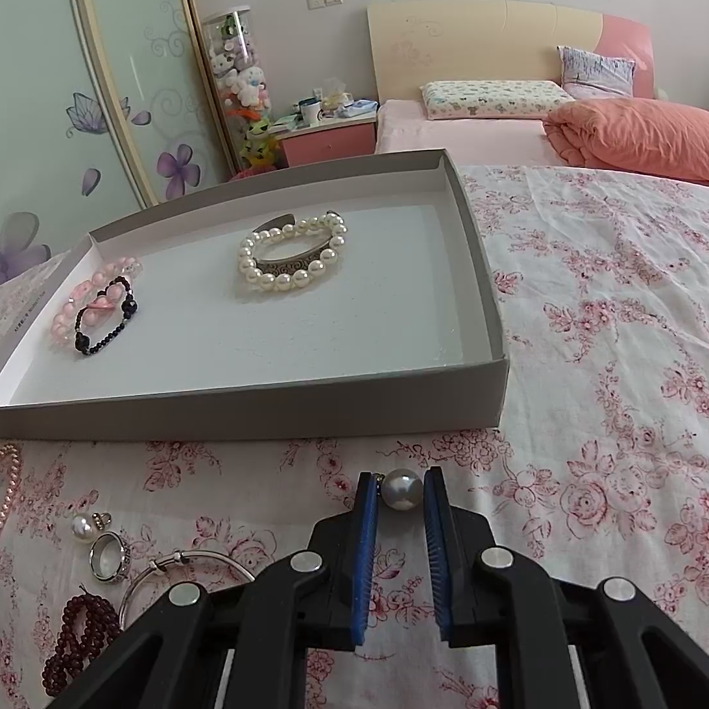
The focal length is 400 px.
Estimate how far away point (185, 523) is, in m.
0.128
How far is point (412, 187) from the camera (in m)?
0.257
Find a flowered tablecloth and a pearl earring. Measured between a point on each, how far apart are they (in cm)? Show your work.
Flowered tablecloth: pixel (661, 351), depth ≈ 15.4 cm
Pearl earring: pixel (402, 488), depth ≈ 11.8 cm
Difference in the image plane ≈ 12.7 cm
Depth difference = 15.4 − 11.8 = 3.6 cm
Distance = √(difference in the image plane² + depth difference²) = √(12.7² + 3.6²) = 13.2 cm
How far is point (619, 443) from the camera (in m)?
0.130
